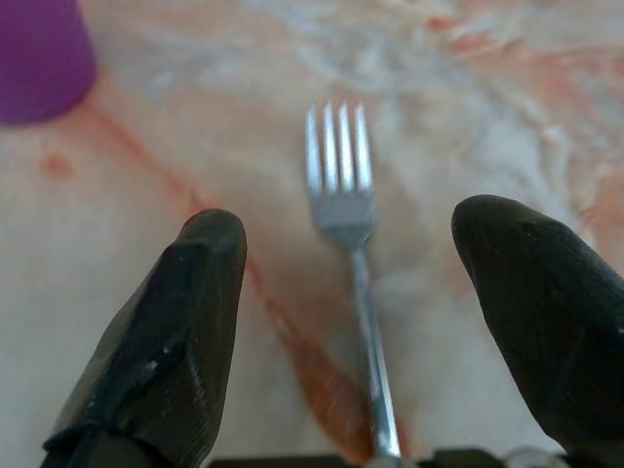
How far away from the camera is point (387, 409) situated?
11.2cm

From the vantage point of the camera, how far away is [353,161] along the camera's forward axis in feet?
0.501

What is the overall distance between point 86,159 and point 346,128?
10.1 centimetres

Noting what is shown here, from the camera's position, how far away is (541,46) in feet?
0.632

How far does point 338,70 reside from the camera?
177mm

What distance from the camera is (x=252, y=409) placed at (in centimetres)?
11.1

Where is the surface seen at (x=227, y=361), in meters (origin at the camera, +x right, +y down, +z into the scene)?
(-0.017, 0.027, 0.077)

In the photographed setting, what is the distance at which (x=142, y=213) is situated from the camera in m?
0.138

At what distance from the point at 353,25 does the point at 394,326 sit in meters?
0.148

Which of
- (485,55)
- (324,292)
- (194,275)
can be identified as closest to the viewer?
(194,275)

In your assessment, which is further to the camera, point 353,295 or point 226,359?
point 353,295

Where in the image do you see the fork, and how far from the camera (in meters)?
(351, 225), 0.140 meters

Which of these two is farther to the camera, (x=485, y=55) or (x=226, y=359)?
(x=485, y=55)

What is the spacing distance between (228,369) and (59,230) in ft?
0.302

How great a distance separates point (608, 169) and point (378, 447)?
5.62 inches

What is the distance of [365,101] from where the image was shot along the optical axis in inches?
6.63

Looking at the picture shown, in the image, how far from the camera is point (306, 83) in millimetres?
172

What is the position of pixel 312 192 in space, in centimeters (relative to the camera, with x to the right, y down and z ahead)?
(0.1, -1.3, 14.5)
